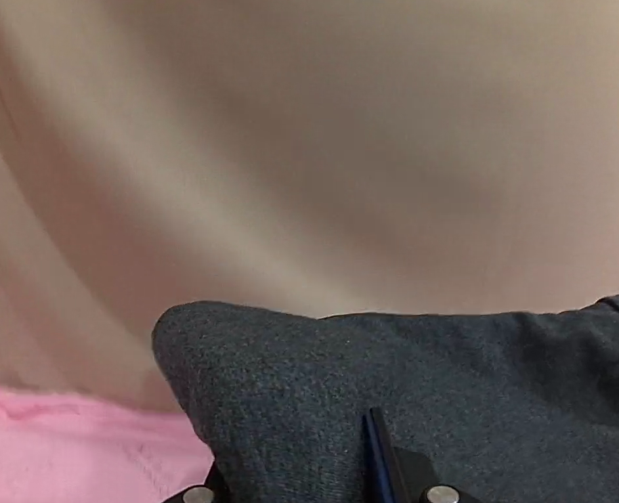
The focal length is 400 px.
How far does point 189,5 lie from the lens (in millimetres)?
261

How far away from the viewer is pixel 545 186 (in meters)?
0.308

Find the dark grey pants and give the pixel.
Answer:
[454, 386]

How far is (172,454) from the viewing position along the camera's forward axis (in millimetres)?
406

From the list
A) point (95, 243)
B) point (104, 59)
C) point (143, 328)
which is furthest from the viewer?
point (143, 328)

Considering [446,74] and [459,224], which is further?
[459,224]

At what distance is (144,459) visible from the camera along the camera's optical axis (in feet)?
1.287

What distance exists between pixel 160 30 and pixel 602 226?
431 millimetres

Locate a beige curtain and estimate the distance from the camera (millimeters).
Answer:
[324, 117], 288 millimeters

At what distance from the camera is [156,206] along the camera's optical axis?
29.5cm

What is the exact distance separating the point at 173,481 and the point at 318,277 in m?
0.278

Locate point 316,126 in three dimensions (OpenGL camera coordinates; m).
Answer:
(0.004, 0.093, -0.291)

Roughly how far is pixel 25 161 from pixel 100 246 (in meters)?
0.111

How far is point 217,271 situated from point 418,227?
16.3 centimetres

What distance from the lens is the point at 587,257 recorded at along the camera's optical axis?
1.107 feet

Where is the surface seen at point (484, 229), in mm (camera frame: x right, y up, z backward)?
(147, 22, -320)

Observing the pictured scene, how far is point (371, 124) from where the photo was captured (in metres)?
0.290

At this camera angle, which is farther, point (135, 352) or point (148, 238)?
point (135, 352)

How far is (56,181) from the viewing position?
29.3 cm
